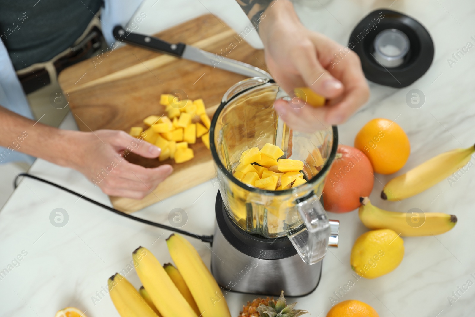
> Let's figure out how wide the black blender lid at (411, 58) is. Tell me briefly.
13.7 centimetres
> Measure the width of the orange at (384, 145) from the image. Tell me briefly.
8.3 centimetres wide.
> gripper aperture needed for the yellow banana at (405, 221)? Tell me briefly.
My estimate is 3.4 centimetres.
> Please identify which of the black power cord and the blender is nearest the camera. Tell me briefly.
The blender is in front.
